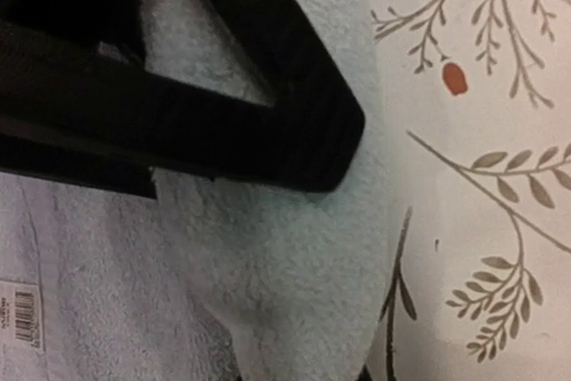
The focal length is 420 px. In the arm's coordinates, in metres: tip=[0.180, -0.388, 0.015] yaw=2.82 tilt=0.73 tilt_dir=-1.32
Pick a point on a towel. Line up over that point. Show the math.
Towel: pixel (131, 364)
Where the gripper would land: (304, 360)
Offset right in the picture ≈ -0.071 m
Offset up in the picture ≈ -0.020 m
Picture right, in the arm's axes = (cos(yaw), sin(yaw)) = (cos(2.82), sin(2.82)) = (-0.949, 0.316)
Picture up, in the arm's axes = (-sin(yaw), cos(yaw)) = (-0.316, -0.949)
Move = offset right × picture right + offset up × picture up = -0.071 × (-0.949, 0.316) + (-0.020) × (-0.316, -0.949) = (0.074, -0.003) m
Goal = tip + move = (0.180, -0.388) + (0.074, -0.003) = (0.254, -0.391) m
Distance to move = √(0.074² + (-0.003)²) = 0.074 m
Already lined up (within 0.02 m)? 0.074 ≥ 0.02, so no
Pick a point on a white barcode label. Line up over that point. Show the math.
White barcode label: pixel (19, 298)
Where the gripper would land: (304, 360)
Offset right in the picture ≈ -0.156 m
Offset up in the picture ≈ -0.010 m, after correcting for the viewing angle (in raw pixels, the point is above the landing spot)
Picture right, in the arm's axes = (cos(yaw), sin(yaw)) = (cos(2.82), sin(2.82)) = (-0.949, 0.316)
Picture up, in the arm's axes = (-sin(yaw), cos(yaw)) = (-0.316, -0.949)
Move = offset right × picture right + offset up × picture up = -0.156 × (-0.949, 0.316) + (-0.010) × (-0.316, -0.949) = (0.151, -0.040) m
Goal = tip + move = (0.180, -0.388) + (0.151, -0.040) = (0.331, -0.428) m
Distance to move = √(0.151² + (-0.040)²) = 0.156 m
Already lined up (within 0.02 m)? 0.156 ≥ 0.02, so no
